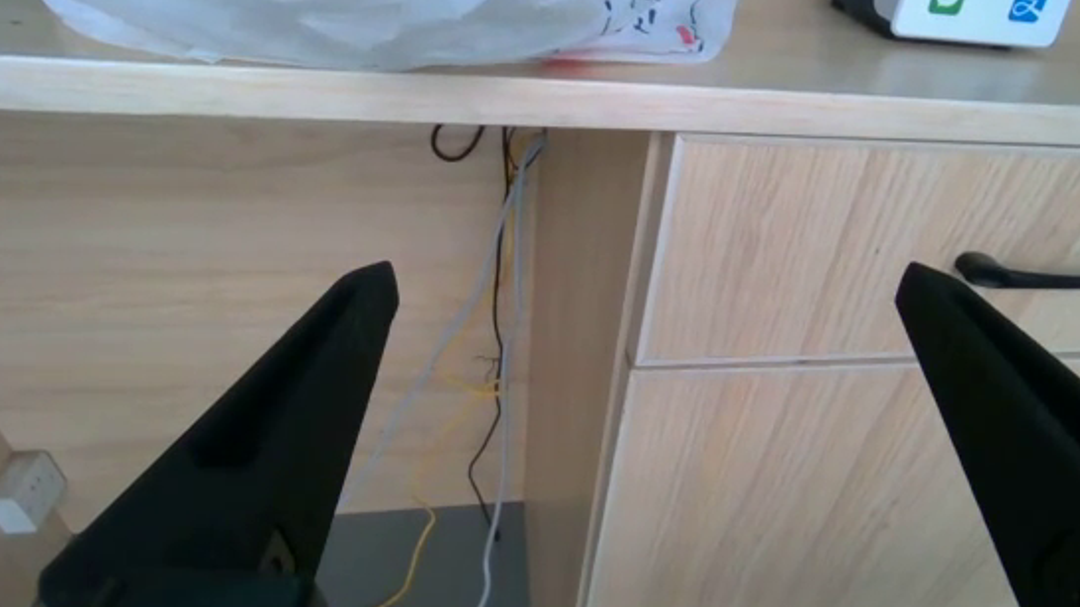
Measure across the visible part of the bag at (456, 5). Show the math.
Actual size ≈ 26.0 cm
Edges: (48, 5), (734, 5)
Size in pixels = 734 − 48 = 686 px
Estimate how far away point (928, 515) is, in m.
0.492
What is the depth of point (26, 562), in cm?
94.5
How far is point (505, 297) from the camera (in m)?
0.835
